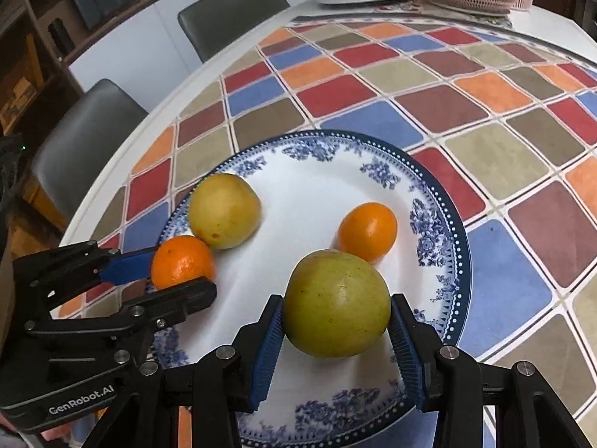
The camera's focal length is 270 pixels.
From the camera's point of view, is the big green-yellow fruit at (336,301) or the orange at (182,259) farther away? the orange
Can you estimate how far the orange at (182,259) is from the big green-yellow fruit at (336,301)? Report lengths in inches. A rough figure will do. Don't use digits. four inches
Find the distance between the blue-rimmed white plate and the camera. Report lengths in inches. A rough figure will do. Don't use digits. eight inches
